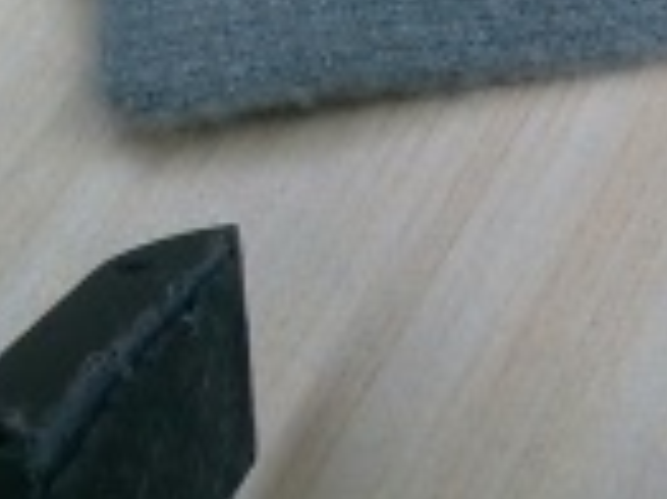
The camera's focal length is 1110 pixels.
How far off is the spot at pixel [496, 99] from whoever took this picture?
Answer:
Approximately 13.1 cm.
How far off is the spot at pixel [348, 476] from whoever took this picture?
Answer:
Approximately 11.7 cm.
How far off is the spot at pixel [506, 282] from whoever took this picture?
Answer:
Approximately 12.3 cm.
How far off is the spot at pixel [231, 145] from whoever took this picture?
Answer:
Approximately 13.1 cm.
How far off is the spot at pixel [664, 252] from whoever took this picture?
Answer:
Approximately 12.2 cm.
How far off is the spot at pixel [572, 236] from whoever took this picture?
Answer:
Approximately 12.4 cm.
